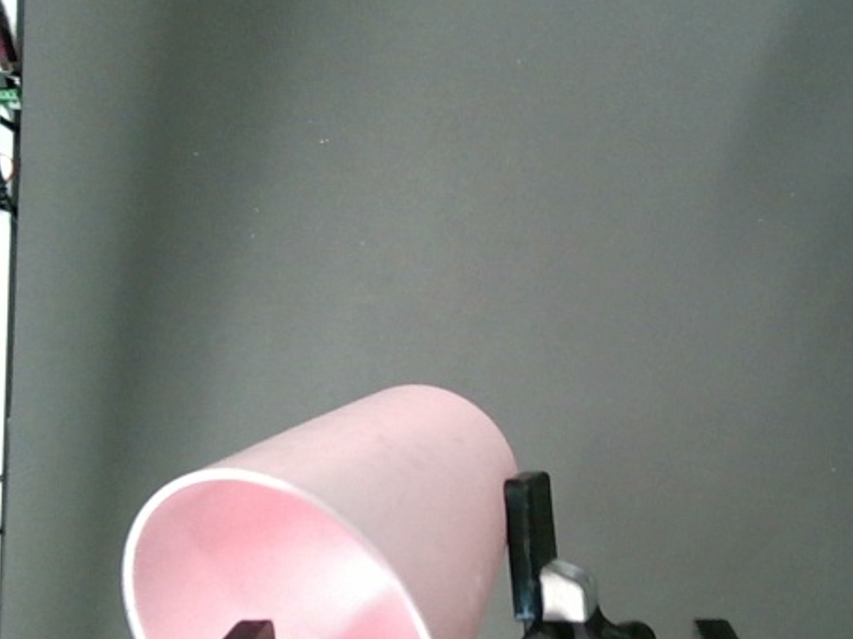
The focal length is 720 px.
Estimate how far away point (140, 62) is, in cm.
54.4
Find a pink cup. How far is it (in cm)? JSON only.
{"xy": [350, 530], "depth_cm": 17.3}
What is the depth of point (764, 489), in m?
0.62
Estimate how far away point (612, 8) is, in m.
0.49
